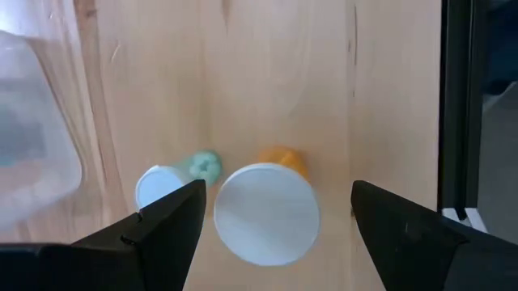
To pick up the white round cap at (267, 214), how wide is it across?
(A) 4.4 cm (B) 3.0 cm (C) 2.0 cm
(A)

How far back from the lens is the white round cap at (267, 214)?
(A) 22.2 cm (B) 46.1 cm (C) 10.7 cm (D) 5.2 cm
(C)

